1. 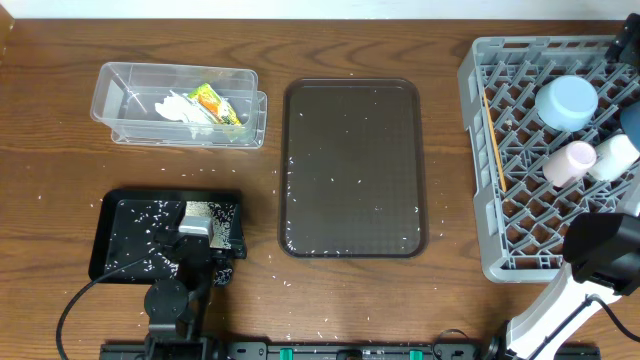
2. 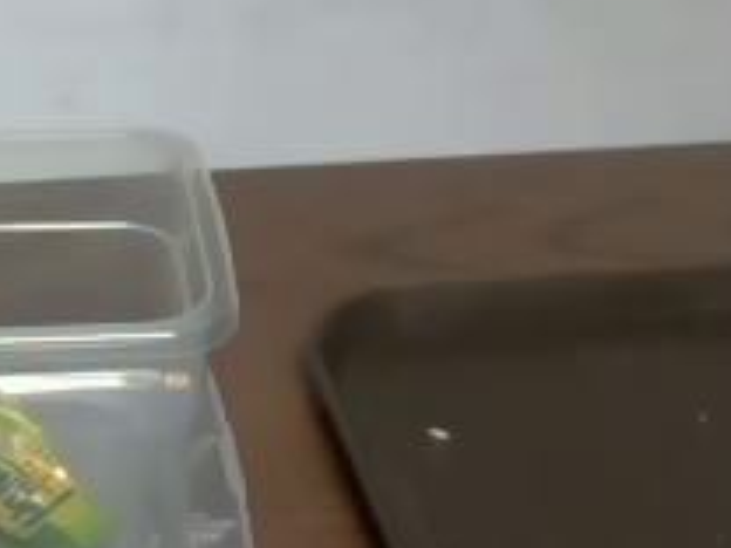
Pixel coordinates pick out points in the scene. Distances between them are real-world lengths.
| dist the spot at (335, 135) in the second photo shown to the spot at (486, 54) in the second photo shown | 9 cm |
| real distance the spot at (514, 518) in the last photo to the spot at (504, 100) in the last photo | 33 cm |
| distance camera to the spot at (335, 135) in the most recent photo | 64 cm |
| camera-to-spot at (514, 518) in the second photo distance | 38 cm |
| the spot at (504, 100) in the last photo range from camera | 66 cm |
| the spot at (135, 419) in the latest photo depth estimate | 29 cm |
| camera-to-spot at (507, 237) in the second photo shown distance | 58 cm |
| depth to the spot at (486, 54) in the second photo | 65 cm |
